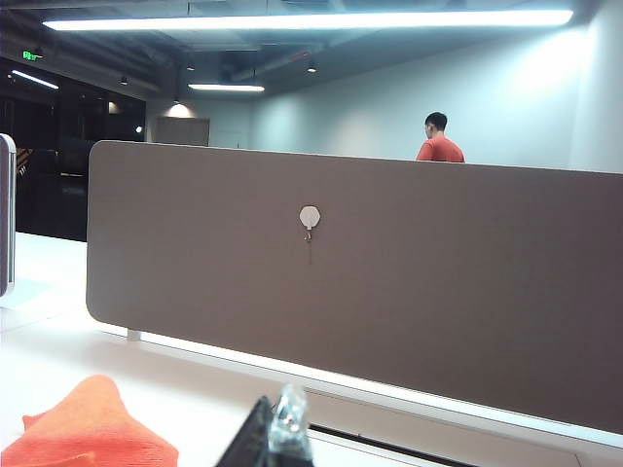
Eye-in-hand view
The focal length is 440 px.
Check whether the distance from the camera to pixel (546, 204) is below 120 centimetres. yep
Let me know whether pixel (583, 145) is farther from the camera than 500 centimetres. nope
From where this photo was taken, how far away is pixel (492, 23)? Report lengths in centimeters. I'd estimate 409 centimetres.
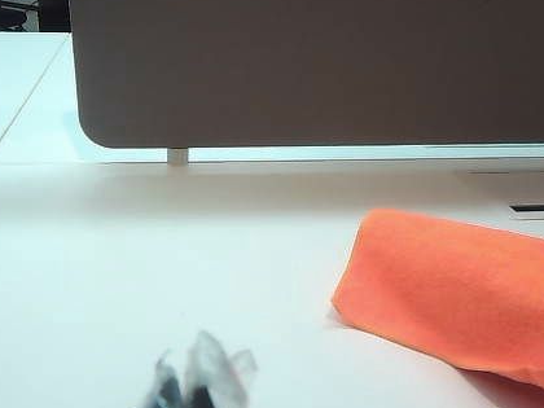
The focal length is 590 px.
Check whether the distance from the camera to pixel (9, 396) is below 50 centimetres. yep
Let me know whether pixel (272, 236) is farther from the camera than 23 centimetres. yep
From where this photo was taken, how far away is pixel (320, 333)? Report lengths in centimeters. I'd estimate 40 centimetres.
